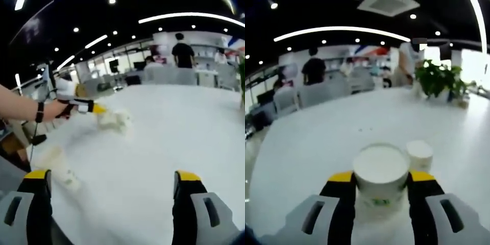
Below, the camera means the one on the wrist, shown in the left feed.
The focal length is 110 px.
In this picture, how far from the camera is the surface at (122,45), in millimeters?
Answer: 4806 millimeters
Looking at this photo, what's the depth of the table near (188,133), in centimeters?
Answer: 32.1 centimeters
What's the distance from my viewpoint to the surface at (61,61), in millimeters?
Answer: 4595 millimeters
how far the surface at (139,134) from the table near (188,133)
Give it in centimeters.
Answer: 17.4 centimeters
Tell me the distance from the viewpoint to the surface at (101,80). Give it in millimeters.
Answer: 5508 millimeters
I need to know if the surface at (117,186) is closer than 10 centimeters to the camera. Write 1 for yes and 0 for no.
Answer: 0
